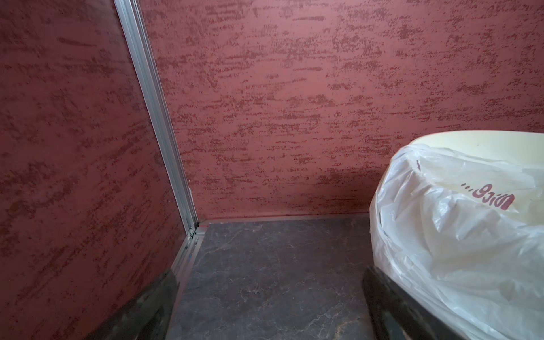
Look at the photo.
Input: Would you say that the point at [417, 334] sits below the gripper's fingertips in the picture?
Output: yes
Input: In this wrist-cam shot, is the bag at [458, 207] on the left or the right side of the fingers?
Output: right
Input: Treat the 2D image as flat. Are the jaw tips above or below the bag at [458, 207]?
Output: below
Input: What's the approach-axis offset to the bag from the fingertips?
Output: approximately 0.045 m
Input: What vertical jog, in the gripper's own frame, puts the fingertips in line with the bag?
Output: up: 0.005 m
